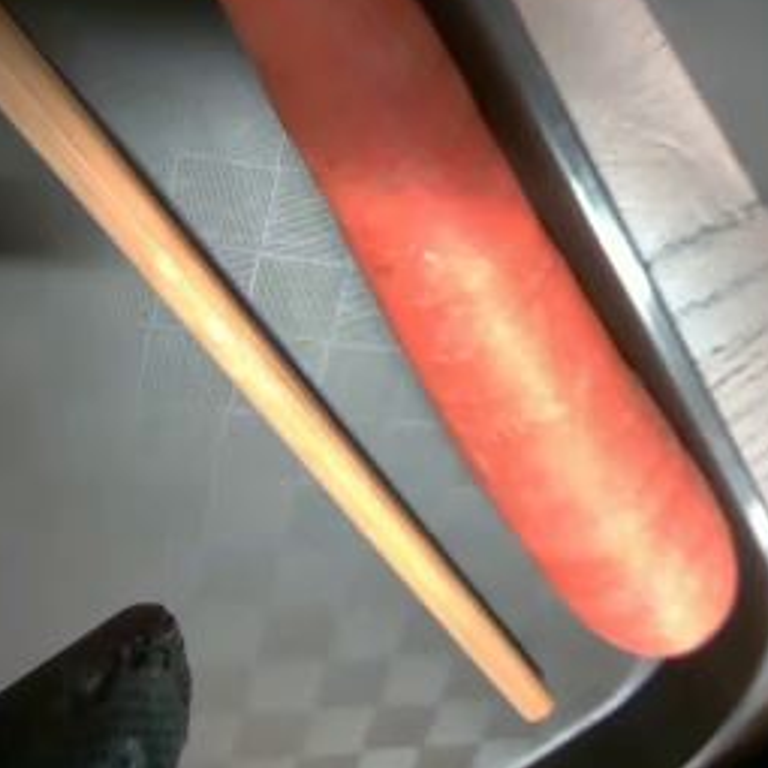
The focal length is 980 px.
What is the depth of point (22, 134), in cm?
11.6
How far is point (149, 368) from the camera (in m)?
0.14
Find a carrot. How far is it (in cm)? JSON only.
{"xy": [564, 438], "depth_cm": 13.4}
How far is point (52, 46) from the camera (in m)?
0.11
